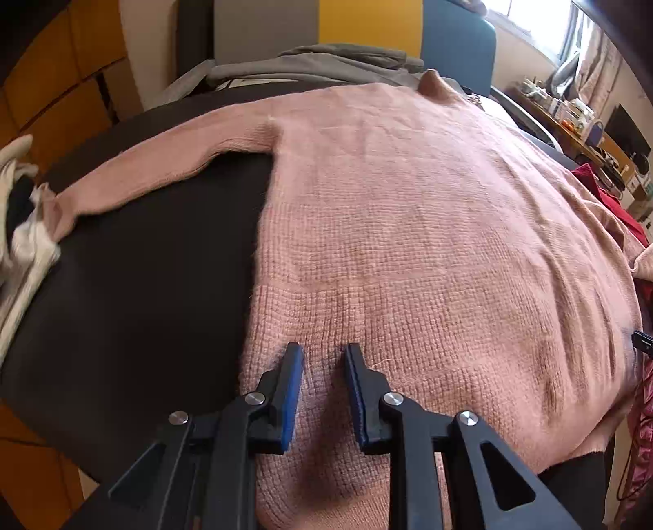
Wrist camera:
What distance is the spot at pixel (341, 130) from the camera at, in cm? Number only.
21.9
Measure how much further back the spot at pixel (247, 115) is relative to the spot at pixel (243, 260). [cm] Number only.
8.0
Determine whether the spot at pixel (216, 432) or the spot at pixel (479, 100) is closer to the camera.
spot at pixel (216, 432)
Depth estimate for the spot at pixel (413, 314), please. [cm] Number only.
12.5
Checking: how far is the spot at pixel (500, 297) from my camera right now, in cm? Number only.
12.7
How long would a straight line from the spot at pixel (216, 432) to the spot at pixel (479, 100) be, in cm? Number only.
107.1
